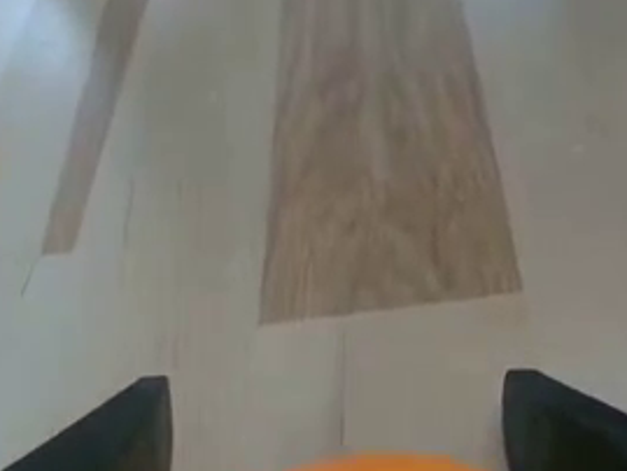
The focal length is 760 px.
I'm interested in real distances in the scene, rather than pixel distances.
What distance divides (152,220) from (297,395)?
0.183 ft

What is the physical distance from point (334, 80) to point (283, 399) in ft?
0.267

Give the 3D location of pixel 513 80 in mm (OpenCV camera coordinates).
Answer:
(41, -32, 159)

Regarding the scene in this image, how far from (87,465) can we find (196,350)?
0.189 ft

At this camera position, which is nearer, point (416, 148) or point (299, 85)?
point (416, 148)

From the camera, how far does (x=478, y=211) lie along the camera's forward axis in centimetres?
13.8

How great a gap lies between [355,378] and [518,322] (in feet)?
0.089

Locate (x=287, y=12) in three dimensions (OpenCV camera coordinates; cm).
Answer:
(-0.7, -5.7, 19.8)

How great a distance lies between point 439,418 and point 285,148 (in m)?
0.072

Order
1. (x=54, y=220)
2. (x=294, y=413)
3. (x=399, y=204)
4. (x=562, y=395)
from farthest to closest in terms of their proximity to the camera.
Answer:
(x=54, y=220), (x=399, y=204), (x=294, y=413), (x=562, y=395)

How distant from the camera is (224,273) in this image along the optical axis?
0.142 metres

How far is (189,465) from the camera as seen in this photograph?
0.117 meters

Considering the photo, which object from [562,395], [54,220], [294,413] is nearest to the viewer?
[562,395]

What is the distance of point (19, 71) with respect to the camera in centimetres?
21.2

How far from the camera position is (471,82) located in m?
0.162

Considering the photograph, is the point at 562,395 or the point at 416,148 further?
the point at 416,148

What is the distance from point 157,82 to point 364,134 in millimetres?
62

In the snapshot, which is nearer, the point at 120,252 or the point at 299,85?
the point at 120,252

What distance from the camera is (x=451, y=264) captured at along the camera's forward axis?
131 millimetres

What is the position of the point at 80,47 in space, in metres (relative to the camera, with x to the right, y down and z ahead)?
(-0.066, -0.053, 0.212)

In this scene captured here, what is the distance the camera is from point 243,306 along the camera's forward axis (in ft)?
0.445

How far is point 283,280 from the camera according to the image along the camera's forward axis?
137 millimetres

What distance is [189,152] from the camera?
0.169 meters
